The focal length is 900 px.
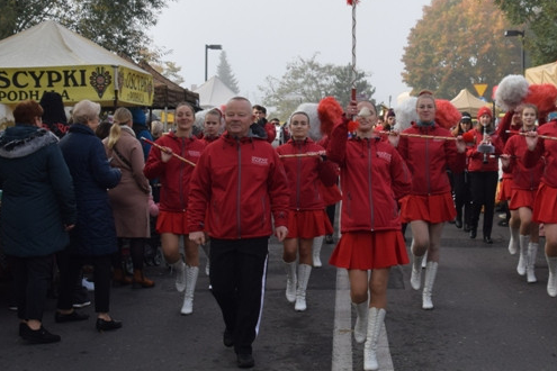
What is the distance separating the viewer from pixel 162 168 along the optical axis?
29.6ft

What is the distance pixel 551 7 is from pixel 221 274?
3209cm

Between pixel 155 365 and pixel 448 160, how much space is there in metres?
4.00

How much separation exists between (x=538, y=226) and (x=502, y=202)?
5814 millimetres

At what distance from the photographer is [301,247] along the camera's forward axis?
905 centimetres

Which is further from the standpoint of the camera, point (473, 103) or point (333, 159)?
point (473, 103)

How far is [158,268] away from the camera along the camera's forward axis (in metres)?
11.8

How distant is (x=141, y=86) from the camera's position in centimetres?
1350

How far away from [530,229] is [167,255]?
13.8 ft

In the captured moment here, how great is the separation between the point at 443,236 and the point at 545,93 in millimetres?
4064

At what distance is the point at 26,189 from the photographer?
7.43 metres

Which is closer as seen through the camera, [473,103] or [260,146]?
[260,146]

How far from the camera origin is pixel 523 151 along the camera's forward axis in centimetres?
899

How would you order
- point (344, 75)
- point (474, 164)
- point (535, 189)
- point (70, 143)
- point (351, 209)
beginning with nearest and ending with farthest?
point (351, 209) < point (70, 143) < point (535, 189) < point (474, 164) < point (344, 75)

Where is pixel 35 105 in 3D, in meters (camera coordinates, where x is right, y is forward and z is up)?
(-2.04, 7.70, 0.68)

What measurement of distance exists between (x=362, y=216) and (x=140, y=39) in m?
22.1

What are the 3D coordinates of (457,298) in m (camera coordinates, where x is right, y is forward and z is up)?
(1.84, 9.20, -1.16)

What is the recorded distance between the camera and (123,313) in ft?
28.5

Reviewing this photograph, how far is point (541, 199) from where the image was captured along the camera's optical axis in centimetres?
884

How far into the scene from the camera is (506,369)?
643 cm

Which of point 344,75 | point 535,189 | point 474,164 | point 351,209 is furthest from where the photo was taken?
point 344,75

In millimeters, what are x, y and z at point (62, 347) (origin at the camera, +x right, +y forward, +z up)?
(-1715, 7280, -1294)

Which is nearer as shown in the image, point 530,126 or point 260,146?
point 260,146
